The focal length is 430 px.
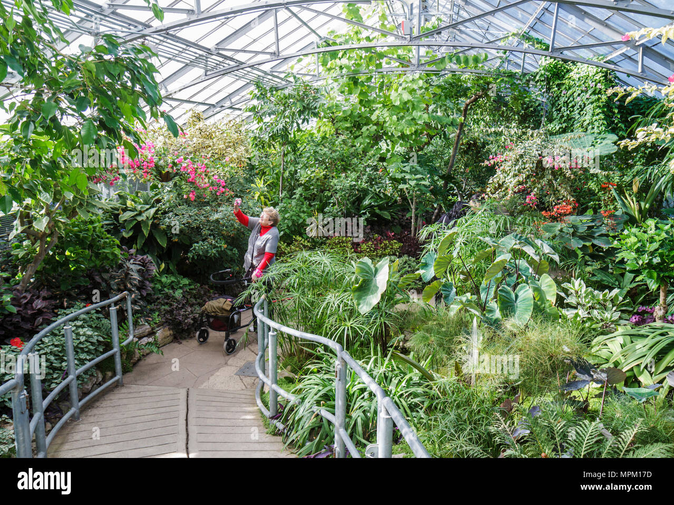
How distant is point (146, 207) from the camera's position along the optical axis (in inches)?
218

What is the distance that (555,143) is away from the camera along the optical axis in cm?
612

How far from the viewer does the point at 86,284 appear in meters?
4.19

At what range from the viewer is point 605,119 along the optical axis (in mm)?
6699

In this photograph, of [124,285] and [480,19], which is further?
[480,19]

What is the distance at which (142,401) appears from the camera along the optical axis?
325 cm

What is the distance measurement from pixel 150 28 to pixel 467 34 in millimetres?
6691

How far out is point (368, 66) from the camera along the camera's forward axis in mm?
6964

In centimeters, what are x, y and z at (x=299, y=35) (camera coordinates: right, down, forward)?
(-79, -462, 921)

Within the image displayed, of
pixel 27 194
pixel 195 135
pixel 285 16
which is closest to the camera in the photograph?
pixel 27 194

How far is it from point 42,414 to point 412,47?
7.18 metres

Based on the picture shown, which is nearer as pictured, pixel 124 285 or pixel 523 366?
pixel 523 366

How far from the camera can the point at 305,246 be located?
21.0 feet

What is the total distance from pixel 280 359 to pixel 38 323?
1.97 m

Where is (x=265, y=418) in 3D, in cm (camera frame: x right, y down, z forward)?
(-51, 117, 305)

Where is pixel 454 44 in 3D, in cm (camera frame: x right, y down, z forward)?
(161, -285, 594)

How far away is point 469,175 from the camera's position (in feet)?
29.6

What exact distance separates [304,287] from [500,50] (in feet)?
14.2

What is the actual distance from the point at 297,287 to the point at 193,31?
206 inches

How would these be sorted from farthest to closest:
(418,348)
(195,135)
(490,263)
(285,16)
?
(285,16) > (195,135) > (490,263) > (418,348)

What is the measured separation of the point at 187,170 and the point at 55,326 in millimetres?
3333

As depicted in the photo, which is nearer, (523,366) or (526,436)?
(526,436)

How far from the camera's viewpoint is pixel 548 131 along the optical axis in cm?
788
